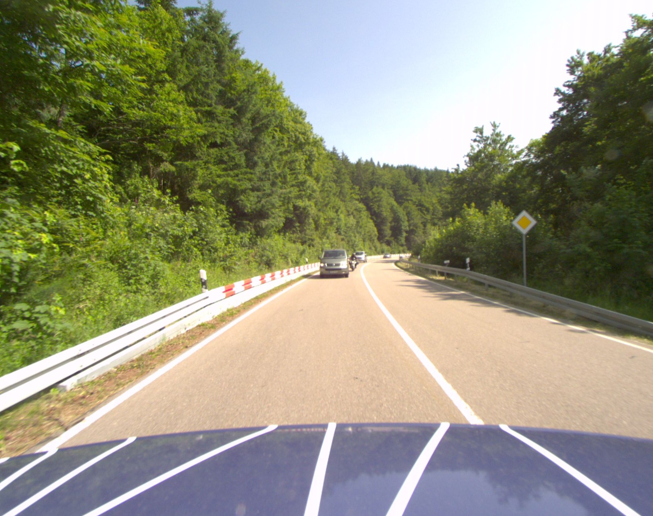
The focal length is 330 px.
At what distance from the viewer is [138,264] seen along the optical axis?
9035mm

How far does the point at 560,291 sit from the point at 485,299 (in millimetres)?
3785

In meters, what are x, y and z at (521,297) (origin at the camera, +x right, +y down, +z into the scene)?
(6.10, 1.24, 10.31)

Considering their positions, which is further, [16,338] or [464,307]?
[464,307]

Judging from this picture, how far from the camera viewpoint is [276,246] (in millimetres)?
29147

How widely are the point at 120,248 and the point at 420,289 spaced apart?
11698 mm

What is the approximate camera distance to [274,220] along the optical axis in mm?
25933

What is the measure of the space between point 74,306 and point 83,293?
34 cm

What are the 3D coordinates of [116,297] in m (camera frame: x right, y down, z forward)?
(-5.03, 0.96, 8.14)

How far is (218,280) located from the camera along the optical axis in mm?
12908

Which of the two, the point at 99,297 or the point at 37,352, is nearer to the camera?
the point at 37,352

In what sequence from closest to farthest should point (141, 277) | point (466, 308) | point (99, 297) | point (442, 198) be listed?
point (99, 297) < point (141, 277) < point (466, 308) < point (442, 198)

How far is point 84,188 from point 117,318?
4523 mm

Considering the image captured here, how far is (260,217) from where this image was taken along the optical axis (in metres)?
26.7

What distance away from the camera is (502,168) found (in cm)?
5295

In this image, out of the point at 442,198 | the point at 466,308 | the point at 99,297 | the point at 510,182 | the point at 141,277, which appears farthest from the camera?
the point at 442,198

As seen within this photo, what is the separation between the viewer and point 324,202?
55.7 metres

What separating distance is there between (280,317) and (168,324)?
319 centimetres

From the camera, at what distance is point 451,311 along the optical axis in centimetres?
937

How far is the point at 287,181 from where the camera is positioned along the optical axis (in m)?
29.8

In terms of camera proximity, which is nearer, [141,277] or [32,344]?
[32,344]

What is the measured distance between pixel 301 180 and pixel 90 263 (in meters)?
24.5

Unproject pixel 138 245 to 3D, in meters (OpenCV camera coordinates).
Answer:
(-6.20, -0.40, 11.17)
